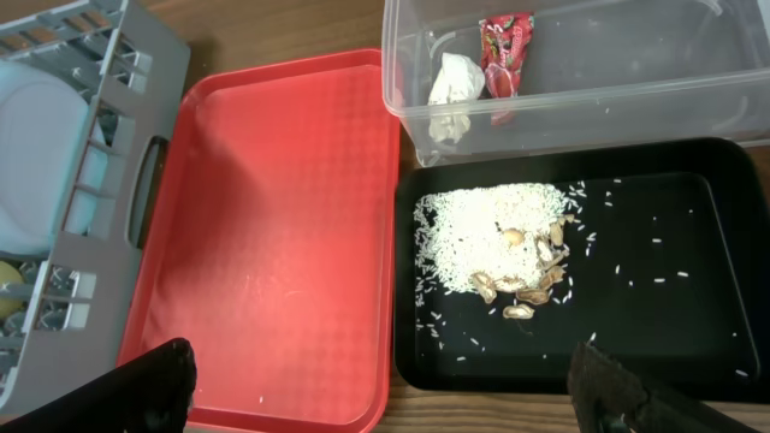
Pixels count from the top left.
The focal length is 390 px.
**Question:** Is the black tray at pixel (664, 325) left or right of the gripper, and by how much? Report lengths in mm. Positive means left.
**Answer:** -216

**Question:** If the gripper moves 230 millimeters in the direction it points, is it still short of the black tray, or not? Answer yes or no.
**Answer:** no

